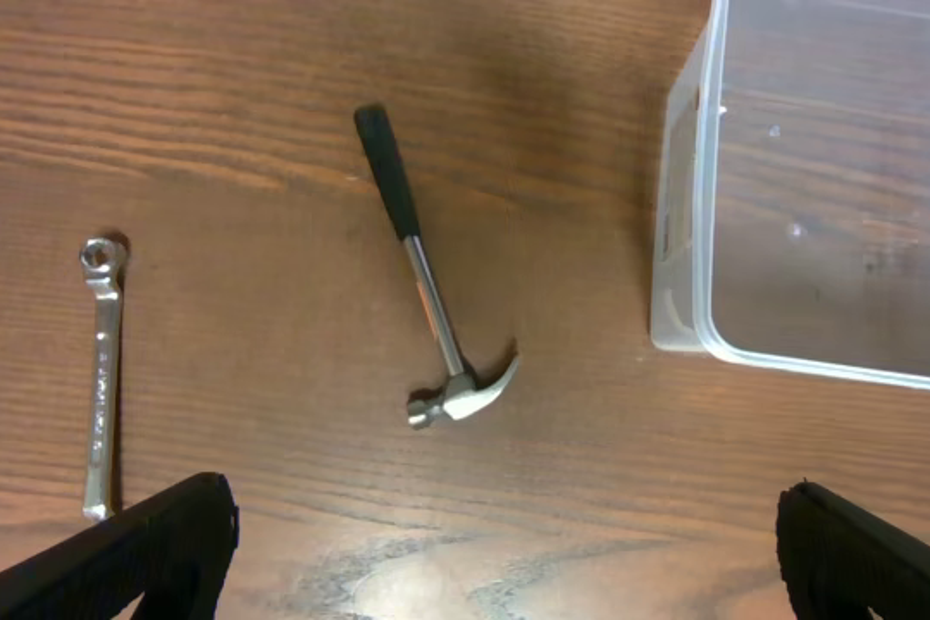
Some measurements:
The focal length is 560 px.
1. Is the wrench at (104, 252) positioned to the left or right of the gripper in this frame?
(A) left (B) right
(A)
2. Left or right: where is the hammer relative to the jaws?
(A) right (B) left
(B)
3. Estimate the distance from the camera to the wrench at (104, 252).
(A) 30.0 centimeters (B) 48.0 centimeters (C) 76.8 centimeters
(A)
